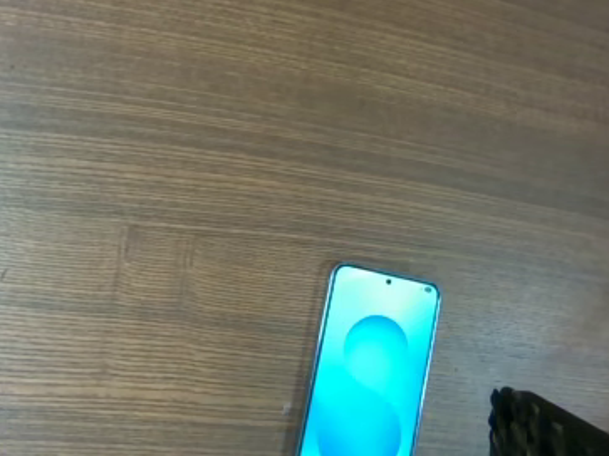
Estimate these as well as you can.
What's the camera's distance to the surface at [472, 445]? Roughly 0.349 m.
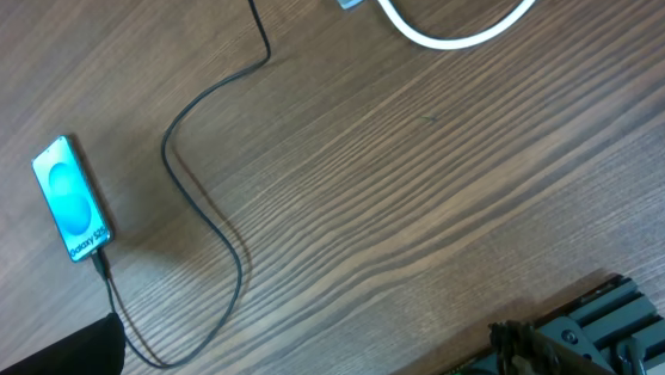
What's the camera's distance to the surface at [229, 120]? Roughly 0.404 m.
